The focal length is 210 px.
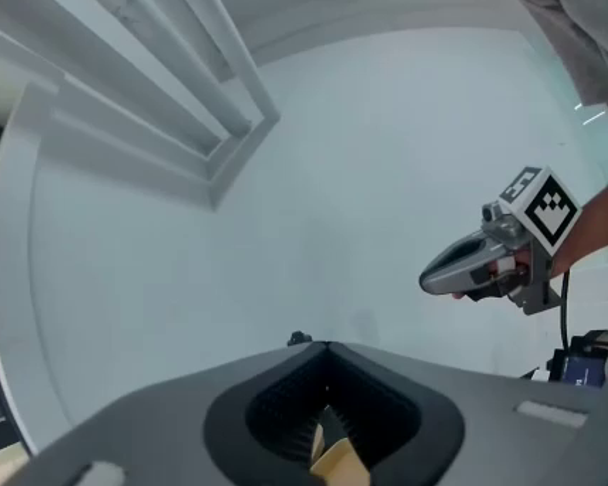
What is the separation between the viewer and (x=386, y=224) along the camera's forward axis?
1003mm

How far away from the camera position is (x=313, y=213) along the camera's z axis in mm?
1091

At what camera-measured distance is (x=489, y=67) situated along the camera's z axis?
0.831 m

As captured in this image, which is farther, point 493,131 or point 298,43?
point 298,43

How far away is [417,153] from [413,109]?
280 millimetres

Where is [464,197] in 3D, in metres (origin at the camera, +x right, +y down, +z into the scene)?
(0.811, -0.231, 0.903)

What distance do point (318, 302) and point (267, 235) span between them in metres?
0.447

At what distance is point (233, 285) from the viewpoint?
1.149m

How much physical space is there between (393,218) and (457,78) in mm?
1001

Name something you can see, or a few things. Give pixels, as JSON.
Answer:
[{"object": "container", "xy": [338, 478]}]

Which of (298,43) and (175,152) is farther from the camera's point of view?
(298,43)

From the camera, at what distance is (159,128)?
0.788 metres

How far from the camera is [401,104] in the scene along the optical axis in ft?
3.283

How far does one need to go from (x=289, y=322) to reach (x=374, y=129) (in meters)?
1.140

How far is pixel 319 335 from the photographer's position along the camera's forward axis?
1.070m

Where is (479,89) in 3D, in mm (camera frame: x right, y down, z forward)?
(1033, -925, 861)

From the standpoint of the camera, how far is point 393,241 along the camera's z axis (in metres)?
0.992
